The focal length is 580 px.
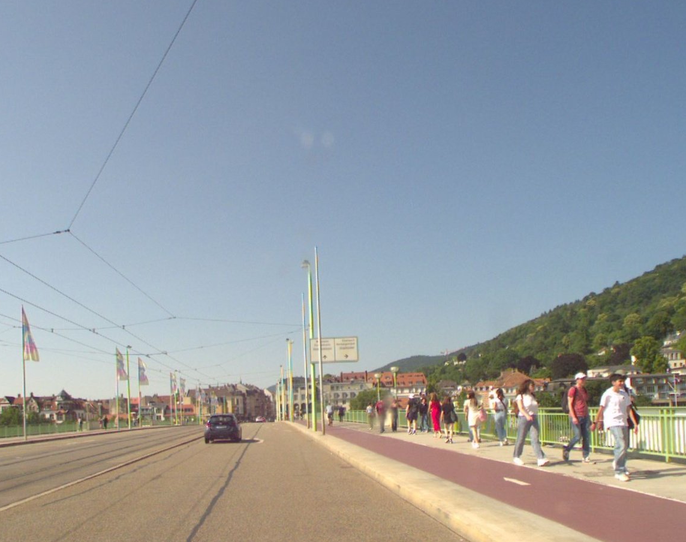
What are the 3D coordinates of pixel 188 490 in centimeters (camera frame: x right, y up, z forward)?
(-289, -395, 1002)

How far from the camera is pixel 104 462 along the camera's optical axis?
51.1ft

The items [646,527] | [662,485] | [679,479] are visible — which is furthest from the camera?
[679,479]

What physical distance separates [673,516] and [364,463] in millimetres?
8049

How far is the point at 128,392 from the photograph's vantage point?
232 ft

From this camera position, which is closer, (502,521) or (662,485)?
(502,521)

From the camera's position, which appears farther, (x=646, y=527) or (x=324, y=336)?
(x=324, y=336)

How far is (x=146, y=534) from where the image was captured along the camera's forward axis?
6.27 m

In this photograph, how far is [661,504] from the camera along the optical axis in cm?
695

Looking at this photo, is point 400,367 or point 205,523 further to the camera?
point 400,367

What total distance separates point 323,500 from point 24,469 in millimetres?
10203

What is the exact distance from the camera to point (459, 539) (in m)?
6.17

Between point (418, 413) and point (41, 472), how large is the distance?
54.5 ft

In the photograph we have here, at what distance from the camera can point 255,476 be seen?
12173mm

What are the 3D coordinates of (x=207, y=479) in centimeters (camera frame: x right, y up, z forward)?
(-294, -433, 1165)

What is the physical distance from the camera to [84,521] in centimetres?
704

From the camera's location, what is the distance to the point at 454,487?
8.91m

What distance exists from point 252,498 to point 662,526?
5859 mm

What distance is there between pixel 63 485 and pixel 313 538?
281 inches

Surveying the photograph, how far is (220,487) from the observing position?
34.9 feet

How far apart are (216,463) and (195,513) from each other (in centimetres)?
789

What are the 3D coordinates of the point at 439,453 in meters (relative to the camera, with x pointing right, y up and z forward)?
(2.42, -4.54, 14.62)

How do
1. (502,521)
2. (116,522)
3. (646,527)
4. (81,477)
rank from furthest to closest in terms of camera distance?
(81,477) → (116,522) → (502,521) → (646,527)
